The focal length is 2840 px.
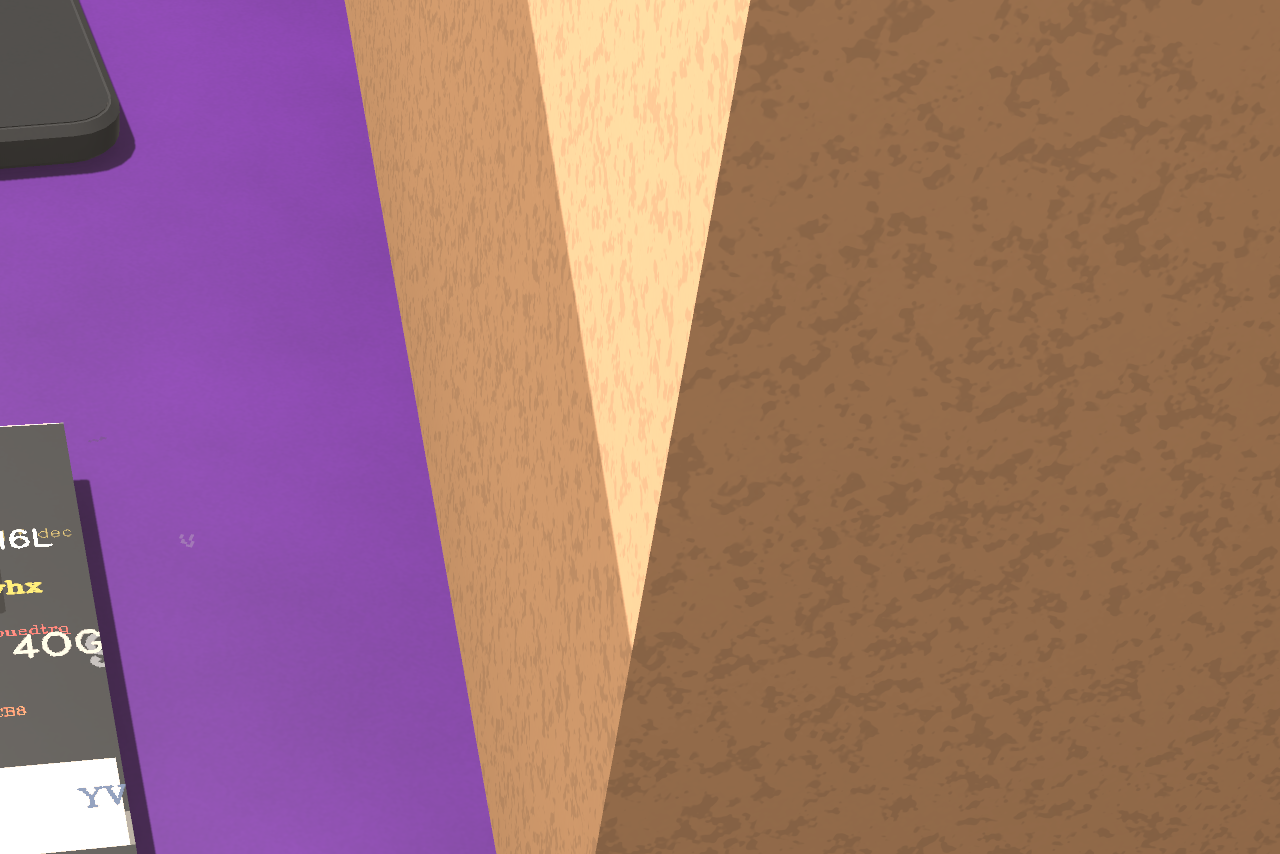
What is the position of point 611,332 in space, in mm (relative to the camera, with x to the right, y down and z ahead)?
(-3, -10, 306)

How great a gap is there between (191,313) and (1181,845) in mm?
201

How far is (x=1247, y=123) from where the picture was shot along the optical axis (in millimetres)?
267

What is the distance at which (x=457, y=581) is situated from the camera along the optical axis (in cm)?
41.2

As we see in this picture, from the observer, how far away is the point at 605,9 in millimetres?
309

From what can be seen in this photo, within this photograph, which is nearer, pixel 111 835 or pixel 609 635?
pixel 609 635

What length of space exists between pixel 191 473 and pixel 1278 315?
0.200 metres

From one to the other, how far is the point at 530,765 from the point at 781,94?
12.5 centimetres

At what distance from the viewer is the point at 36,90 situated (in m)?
0.494

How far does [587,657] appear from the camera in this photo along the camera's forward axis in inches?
12.58

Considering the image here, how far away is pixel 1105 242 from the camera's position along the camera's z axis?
0.273 meters

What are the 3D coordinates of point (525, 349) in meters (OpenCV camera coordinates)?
(-0.014, -0.010, 0.357)

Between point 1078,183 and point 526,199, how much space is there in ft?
0.344

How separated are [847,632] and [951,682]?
15mm

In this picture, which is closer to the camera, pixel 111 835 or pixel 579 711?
pixel 579 711

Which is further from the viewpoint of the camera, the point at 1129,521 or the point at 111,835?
the point at 111,835

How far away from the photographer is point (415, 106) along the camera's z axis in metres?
0.453

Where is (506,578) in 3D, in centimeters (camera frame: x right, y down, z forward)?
(-1.7, 2.0, 37.1)

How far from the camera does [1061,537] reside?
29.7 centimetres

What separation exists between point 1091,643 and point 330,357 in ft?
0.605

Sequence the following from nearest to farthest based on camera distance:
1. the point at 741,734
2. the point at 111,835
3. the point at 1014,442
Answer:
the point at 1014,442 < the point at 741,734 < the point at 111,835

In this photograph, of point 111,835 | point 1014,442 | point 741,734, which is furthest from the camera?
point 111,835

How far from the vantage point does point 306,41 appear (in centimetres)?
53.5
